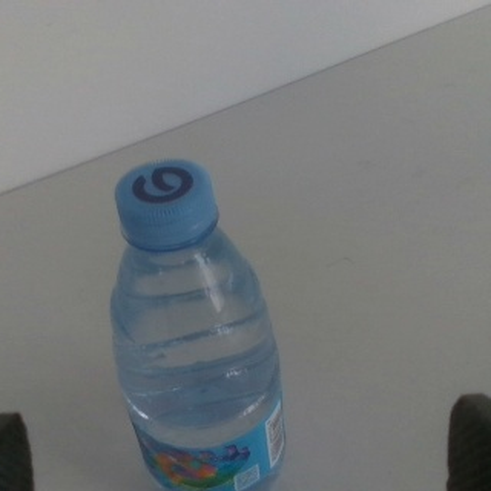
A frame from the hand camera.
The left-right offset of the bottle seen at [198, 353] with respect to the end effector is 12mm left.
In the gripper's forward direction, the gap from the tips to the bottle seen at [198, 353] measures 126mm.
